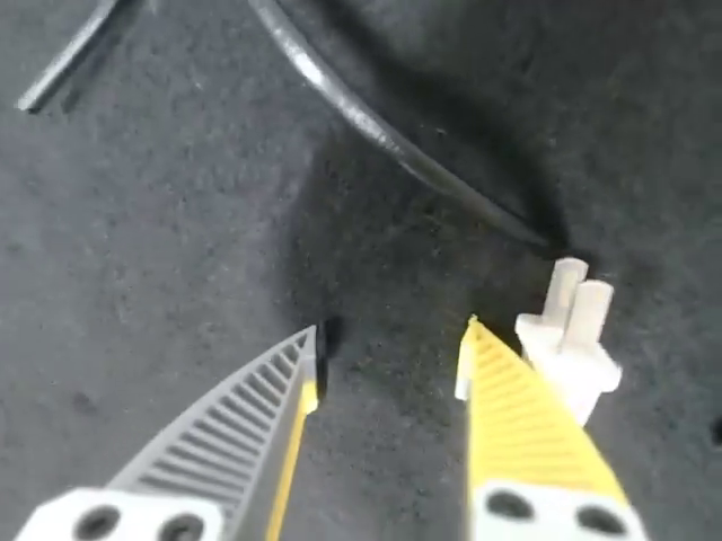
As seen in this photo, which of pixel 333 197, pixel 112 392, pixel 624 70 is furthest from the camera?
pixel 112 392

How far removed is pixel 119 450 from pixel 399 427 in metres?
0.097

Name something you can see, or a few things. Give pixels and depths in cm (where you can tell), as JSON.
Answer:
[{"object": "white two-prong plug", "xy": [570, 338], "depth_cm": 10.8}, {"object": "black cord", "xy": [371, 124]}]

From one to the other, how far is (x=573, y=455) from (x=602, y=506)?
0.011 meters

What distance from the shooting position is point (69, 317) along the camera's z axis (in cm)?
16.0

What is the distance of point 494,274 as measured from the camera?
11.6cm

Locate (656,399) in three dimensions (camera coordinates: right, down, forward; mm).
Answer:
(67, 29, 112)

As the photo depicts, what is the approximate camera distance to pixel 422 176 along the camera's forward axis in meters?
0.112

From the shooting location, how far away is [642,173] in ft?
0.332

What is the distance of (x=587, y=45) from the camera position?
0.099m

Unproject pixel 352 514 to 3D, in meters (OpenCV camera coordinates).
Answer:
(0.001, 0.071, 0.146)

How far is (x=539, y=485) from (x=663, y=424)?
0.174 ft

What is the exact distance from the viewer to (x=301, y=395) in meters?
0.111

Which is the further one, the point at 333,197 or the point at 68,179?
the point at 68,179

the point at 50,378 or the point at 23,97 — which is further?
the point at 50,378

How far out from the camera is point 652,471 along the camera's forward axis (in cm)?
11.6

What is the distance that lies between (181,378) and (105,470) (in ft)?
0.174

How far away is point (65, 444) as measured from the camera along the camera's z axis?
0.177m
